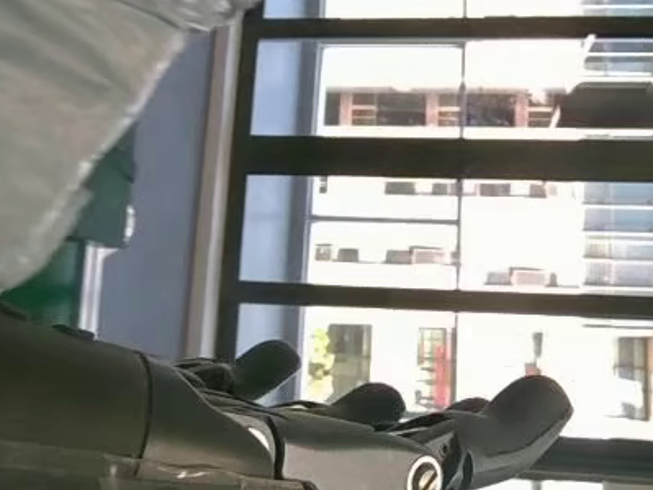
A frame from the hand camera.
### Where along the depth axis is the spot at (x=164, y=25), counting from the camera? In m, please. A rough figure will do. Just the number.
0.39

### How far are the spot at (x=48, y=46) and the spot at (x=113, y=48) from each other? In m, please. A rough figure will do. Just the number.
0.03

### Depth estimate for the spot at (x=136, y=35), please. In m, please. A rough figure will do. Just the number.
0.39

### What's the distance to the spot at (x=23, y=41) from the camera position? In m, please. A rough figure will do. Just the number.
0.36

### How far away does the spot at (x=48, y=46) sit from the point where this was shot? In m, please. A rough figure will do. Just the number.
0.37

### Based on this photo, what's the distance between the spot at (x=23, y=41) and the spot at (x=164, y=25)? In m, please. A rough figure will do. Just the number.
0.07

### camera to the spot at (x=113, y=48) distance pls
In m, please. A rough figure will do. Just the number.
0.38

